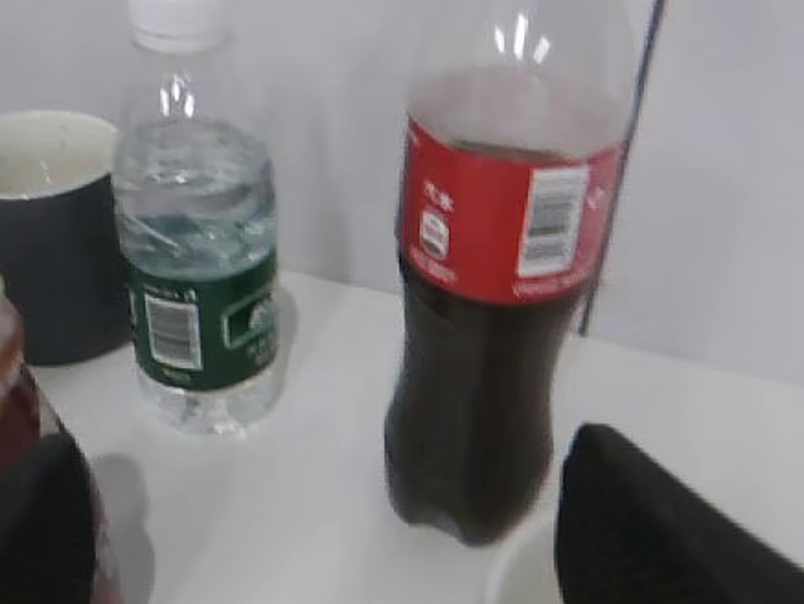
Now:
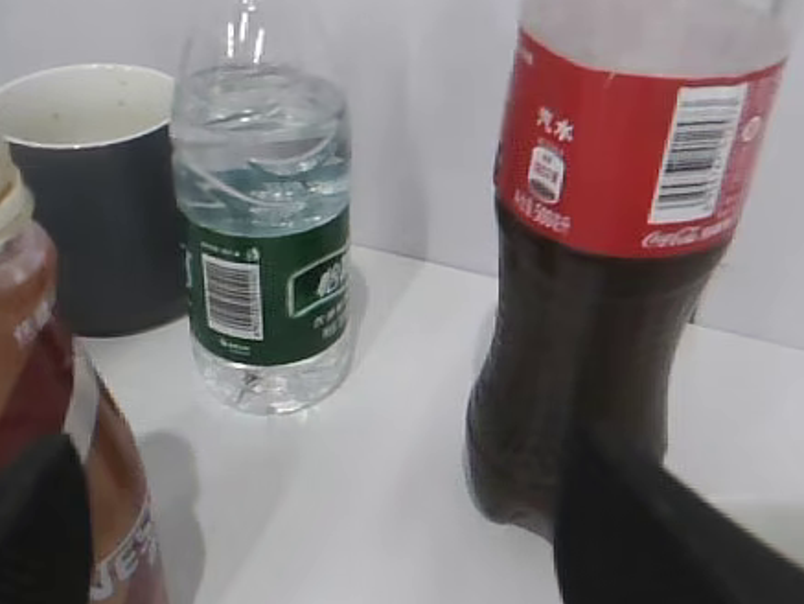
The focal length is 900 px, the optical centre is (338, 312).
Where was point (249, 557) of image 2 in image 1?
[194, 564]
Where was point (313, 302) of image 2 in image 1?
[246, 335]
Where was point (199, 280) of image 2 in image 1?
[143, 318]
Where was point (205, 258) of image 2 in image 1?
[147, 299]
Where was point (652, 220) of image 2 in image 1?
[521, 274]
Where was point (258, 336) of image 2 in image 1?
[197, 366]
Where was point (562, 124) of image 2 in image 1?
[444, 196]
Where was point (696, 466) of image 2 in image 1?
hidden
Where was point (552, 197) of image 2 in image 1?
[441, 255]
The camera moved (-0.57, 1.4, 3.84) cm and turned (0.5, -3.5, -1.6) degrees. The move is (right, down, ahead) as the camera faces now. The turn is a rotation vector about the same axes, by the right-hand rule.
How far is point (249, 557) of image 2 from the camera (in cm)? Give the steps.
In image 1: (194, 564)
Lens distortion: small
Corrected for the turn = (194, 564) rotated by (-0.5, 3.5, 1.6) degrees = (243, 567)
Parallax in y = 567 - 557 = 10 px
Pixels from centre = 567 - 312 = 255 px
Depth = (focal length * move down - pixels from centre * move ahead) / parallax = (900 * 1.4 - 255 * 3.84) / 10 = (1260 - 979.2) / 10 = 280.8 / 10 = 28.1 cm
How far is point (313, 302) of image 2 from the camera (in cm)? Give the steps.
In image 1: (246, 335)
Lens distortion: small
Corrected for the turn = (246, 335) rotated by (-0.5, 3.5, 1.6) degrees = (301, 341)
Parallax in y = 341 - 302 = 39 px
Pixels from centre = 341 - 312 = 29 px
Depth = (focal length * move down - pixels from centre * move ahead) / parallax = (900 * 1.4 - 29 * 3.84) / 39 = (1260 - 111.36) / 39 = 1148.64 / 39 = 29.5 cm
